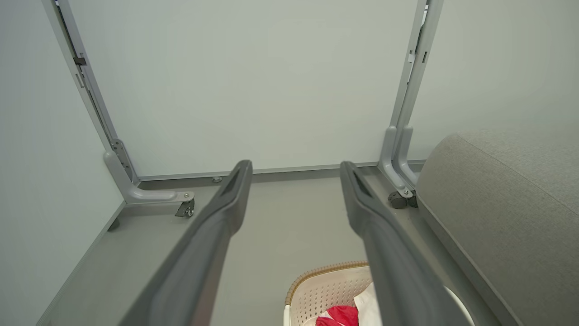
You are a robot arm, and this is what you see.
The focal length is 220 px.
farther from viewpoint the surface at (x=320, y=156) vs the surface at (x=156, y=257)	the surface at (x=320, y=156)
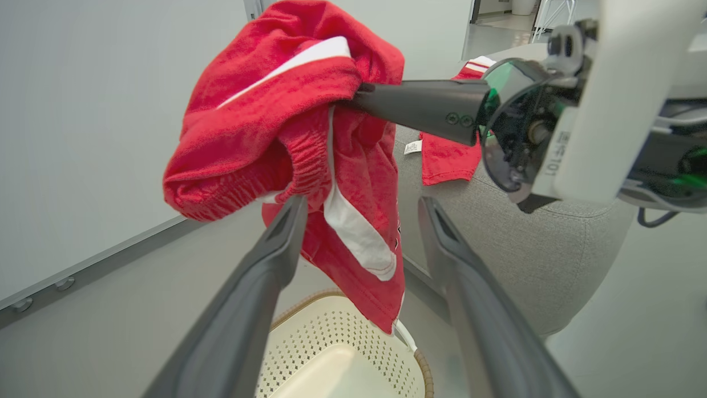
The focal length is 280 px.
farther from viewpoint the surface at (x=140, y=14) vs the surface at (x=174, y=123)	the surface at (x=174, y=123)
